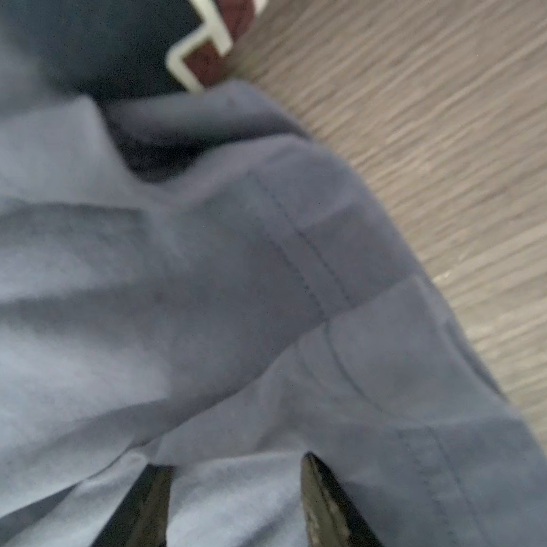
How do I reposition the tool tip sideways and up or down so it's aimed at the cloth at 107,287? 0.037 metres to the left, then 0.050 metres up.
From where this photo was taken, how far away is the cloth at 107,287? Approx. 0.084 metres.
